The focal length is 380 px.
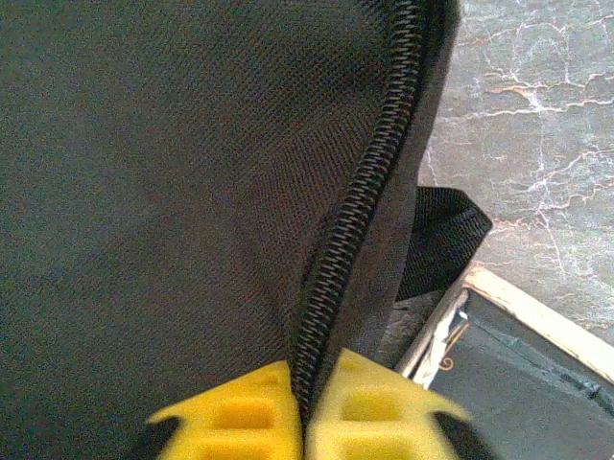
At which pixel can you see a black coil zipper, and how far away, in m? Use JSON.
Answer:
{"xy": [357, 216], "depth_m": 0.075}

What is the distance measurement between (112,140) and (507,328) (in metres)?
0.18

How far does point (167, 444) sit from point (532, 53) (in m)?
0.18

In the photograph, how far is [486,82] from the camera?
6.04 inches

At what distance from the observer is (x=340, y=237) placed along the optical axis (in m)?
0.07

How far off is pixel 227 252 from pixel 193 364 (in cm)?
5.3

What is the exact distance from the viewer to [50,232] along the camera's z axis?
0.18 m

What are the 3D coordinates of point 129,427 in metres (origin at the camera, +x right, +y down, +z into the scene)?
(-0.081, 0.093, 0.176)

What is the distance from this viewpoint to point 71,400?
0.596 ft

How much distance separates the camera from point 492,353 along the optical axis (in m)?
0.13

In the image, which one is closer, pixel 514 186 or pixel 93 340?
pixel 514 186

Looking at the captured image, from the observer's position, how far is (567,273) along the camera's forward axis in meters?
0.14

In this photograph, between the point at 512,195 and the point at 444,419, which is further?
the point at 512,195

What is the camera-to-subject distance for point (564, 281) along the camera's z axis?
143mm

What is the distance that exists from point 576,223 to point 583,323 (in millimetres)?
38

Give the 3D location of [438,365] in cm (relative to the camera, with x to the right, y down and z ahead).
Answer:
(5.0, 4.9, 13.7)

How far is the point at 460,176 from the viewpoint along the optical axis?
154mm

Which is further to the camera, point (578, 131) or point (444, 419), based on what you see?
point (578, 131)
